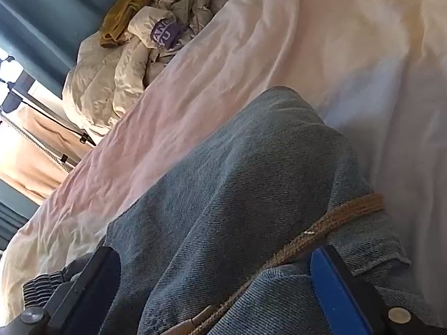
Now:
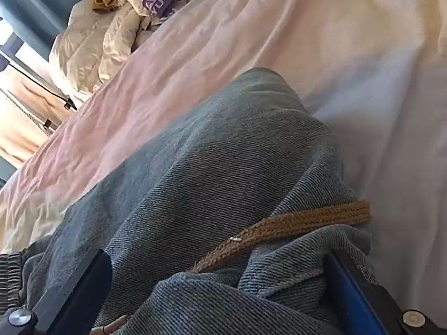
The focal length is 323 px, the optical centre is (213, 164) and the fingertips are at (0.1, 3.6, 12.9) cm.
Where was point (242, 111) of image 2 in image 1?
[275, 127]
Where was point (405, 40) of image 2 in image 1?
[393, 50]
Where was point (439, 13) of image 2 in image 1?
[421, 22]
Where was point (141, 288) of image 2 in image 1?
[218, 281]
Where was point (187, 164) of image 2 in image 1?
[239, 173]
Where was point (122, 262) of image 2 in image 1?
[197, 261]
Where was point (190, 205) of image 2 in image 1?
[247, 207]
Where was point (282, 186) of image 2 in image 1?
[317, 186]
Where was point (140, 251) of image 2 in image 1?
[211, 250]
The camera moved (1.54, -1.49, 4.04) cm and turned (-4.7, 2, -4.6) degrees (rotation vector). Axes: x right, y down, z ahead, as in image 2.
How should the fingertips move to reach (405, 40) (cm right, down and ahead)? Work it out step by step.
In image 1: (393, 50)
Lens distortion: too large to triangulate
Estimated depth ≈ 21.1 cm
Right of the camera ≈ 15.3 cm
Down from the camera ≈ -9.9 cm
From the fingertips = (right, down, depth) - fingertips = (15.3, -9.9, 21.1) - (0.1, 3.6, 12.9) = (15.2, -13.5, 8.2) cm
Would closing now pinch that exact spot? no
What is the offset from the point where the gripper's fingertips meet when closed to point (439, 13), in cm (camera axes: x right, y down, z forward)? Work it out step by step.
In image 1: (421, 22)
Lens distortion: too large to triangulate
Estimated depth ≈ 19.6 cm
Right of the camera ≈ 18.7 cm
Down from the camera ≈ -12.5 cm
From the fingertips = (right, down, depth) - fingertips = (18.7, -12.5, 19.6) - (0.1, 3.6, 12.9) = (18.6, -16.1, 6.7) cm
Would closing now pinch that exact spot? no
